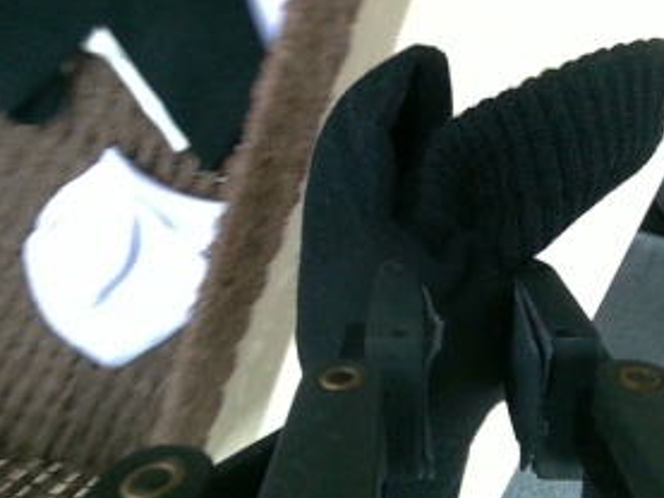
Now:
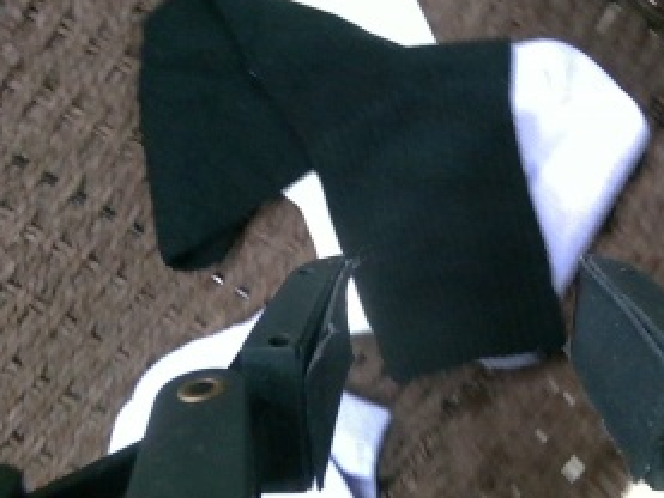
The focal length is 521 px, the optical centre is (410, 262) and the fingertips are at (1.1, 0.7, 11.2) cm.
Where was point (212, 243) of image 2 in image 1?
[44, 91]
